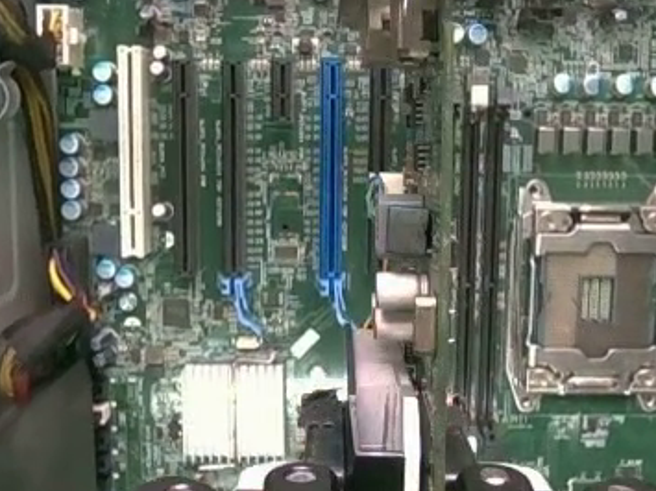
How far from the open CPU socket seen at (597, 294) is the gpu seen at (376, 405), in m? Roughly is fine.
0.21 m
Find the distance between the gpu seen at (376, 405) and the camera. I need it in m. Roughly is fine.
It's roughly 0.13 m from the lens.
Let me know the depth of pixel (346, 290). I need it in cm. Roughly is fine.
Roughly 31 cm from the viewpoint.
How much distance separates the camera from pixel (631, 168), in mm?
Around 307 mm.
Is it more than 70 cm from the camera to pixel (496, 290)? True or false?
false
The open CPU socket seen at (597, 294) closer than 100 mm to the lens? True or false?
false
